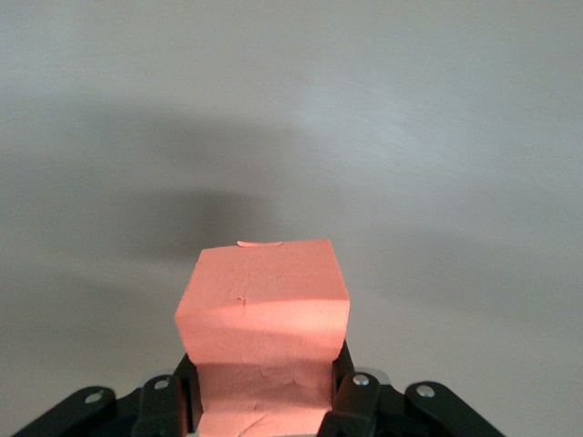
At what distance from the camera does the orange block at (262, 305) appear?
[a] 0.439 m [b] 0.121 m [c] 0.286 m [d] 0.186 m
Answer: [b] 0.121 m
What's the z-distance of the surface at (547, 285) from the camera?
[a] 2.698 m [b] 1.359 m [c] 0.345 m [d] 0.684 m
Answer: [c] 0.345 m
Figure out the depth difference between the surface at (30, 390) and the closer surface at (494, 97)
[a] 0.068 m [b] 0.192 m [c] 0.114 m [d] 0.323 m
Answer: [a] 0.068 m
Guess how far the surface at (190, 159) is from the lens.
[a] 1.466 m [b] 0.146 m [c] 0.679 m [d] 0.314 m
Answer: [d] 0.314 m
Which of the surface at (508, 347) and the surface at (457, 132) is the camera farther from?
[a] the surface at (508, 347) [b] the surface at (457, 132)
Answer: [a] the surface at (508, 347)
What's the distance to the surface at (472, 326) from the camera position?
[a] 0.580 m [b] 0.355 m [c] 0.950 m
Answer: [b] 0.355 m
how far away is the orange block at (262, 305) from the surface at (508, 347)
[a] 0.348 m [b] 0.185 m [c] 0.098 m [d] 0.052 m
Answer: [a] 0.348 m
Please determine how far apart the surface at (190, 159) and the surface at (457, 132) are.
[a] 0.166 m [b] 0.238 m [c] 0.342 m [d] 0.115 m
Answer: [b] 0.238 m
